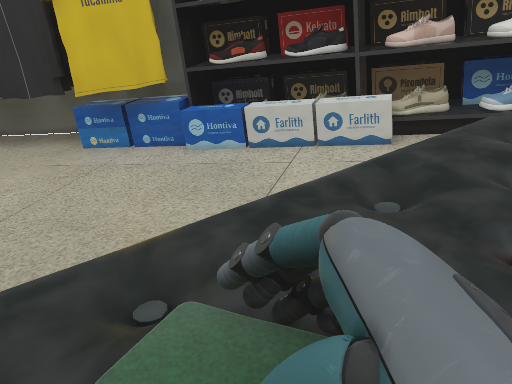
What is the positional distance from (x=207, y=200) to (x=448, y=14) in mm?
1463

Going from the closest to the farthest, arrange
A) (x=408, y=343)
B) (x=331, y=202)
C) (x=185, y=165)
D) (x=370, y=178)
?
(x=408, y=343) < (x=331, y=202) < (x=370, y=178) < (x=185, y=165)

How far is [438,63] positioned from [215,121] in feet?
3.532

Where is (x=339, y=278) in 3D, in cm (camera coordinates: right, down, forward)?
(2.2, 2.3, 11.5)

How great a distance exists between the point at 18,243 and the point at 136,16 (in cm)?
123.6

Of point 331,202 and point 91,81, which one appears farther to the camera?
point 91,81

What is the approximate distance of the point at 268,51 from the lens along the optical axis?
2.328m

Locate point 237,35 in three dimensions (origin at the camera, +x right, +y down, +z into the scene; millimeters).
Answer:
(-95, -804, 2270)

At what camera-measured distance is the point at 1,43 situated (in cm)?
242.2

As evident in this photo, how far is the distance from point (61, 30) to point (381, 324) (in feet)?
7.664

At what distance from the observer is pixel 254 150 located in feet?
6.917

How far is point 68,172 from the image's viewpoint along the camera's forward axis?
2142mm

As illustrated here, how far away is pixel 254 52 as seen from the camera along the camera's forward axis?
214.8 centimetres

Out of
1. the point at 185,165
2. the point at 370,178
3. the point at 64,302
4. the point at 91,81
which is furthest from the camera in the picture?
the point at 91,81

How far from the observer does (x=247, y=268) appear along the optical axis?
19.5 cm

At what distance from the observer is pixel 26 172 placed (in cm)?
223.3

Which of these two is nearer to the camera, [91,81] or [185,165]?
[185,165]

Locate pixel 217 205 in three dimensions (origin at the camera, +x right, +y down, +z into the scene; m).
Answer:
(-0.134, 0.047, 1.538)

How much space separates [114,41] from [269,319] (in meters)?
2.169

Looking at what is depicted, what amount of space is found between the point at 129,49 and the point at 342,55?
102.3 centimetres

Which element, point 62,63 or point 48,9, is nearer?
point 48,9

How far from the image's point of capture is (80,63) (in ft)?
7.020

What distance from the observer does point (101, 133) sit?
2482 mm
